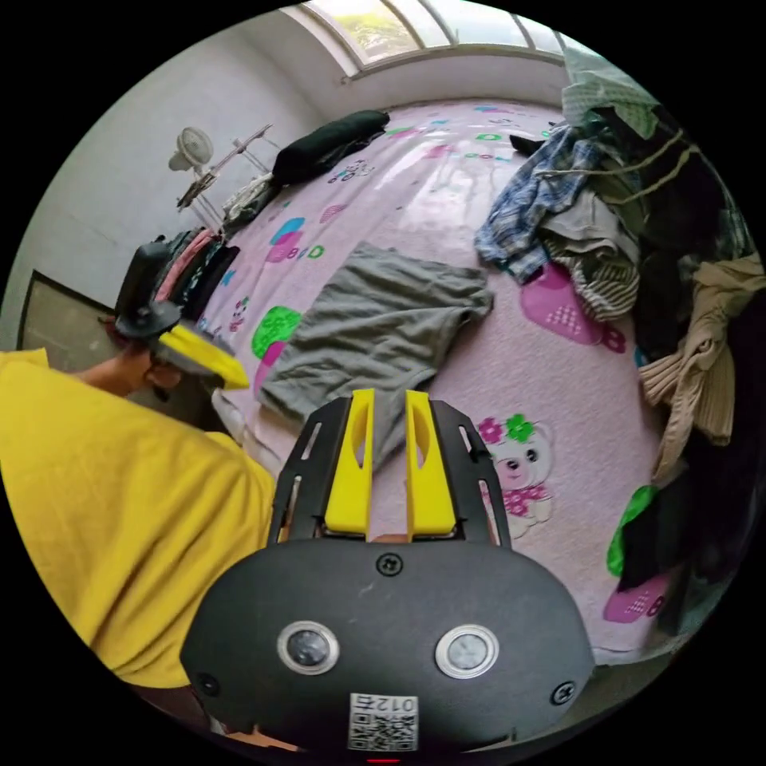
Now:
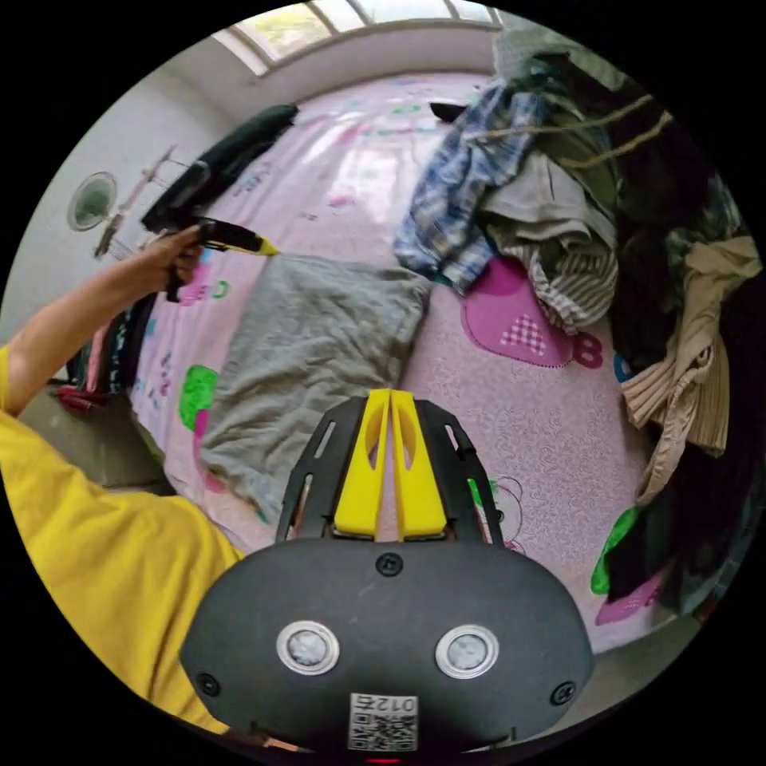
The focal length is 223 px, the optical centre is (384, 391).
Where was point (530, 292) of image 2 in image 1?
[572, 289]
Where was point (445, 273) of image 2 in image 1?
[510, 266]
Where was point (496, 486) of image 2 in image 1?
[533, 428]
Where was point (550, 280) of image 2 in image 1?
[587, 282]
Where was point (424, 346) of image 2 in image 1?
[485, 315]
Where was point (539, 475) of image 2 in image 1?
[570, 426]
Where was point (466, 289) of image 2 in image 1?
[524, 279]
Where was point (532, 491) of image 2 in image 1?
[563, 438]
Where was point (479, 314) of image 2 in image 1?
[532, 298]
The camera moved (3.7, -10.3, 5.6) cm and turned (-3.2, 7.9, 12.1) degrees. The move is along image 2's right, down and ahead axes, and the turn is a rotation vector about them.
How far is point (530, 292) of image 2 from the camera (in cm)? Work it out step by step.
Same point in image 1: (572, 289)
Lens distortion: too large to triangulate
Estimated depth ≈ 21.2 cm
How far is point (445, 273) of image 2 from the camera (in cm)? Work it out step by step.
Same point in image 1: (510, 266)
Lens distortion: too large to triangulate
Estimated depth ≈ 23.3 cm
